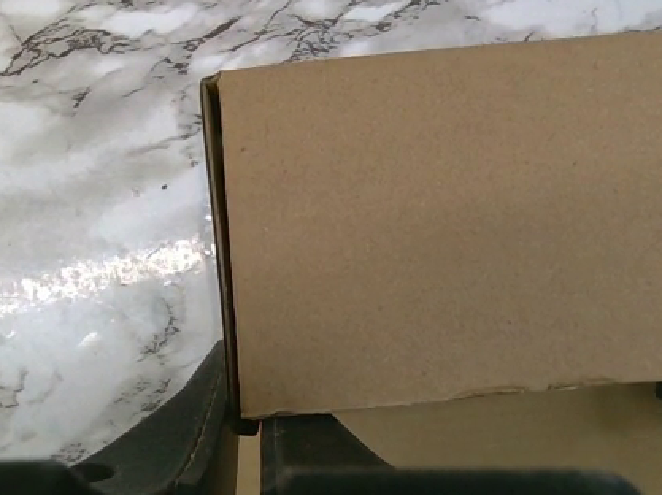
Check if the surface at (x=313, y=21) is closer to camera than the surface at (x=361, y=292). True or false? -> false
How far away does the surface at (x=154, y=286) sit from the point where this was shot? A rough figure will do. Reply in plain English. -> About 20 cm from the camera.
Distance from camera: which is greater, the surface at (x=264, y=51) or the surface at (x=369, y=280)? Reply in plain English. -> The surface at (x=264, y=51) is more distant.
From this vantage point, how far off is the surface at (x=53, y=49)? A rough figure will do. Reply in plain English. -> The surface at (x=53, y=49) sits about 20 cm away.
